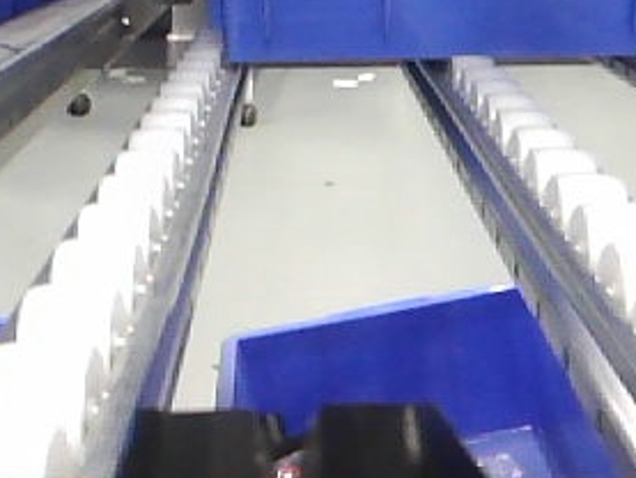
Measured from the camera, the farther of the surface at column 70, row 325 and the surface at column 522, row 270 is the surface at column 522, row 270.
Checking the surface at column 471, row 359 against the white roller tracks at column 109, row 302, the farther from the camera turns out to be the surface at column 471, row 359.
Out of the surface at column 42, row 378 and the surface at column 577, row 214, the one further from the camera is the surface at column 577, row 214.
In camera coordinates, the surface at column 154, row 171 has a depth of 39 cm.
The distance of the surface at column 44, row 281 from the white roller tracks at column 109, row 302 is about 2 cm.
Measured from the camera, the surface at column 44, row 281 is 30 cm away.
